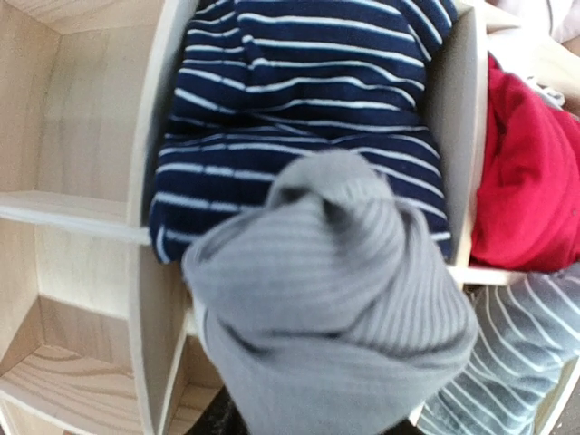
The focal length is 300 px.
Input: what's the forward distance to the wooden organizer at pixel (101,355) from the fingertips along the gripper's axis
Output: approx. 0.7 inches
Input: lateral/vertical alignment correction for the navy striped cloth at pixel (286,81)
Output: left 0.2 inches / up 3.5 inches
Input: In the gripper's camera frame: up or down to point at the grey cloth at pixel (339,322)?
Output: up
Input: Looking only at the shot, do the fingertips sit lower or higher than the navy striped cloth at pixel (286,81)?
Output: lower
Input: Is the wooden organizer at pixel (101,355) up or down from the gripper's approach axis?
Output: down
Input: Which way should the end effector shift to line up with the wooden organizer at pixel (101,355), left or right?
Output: left
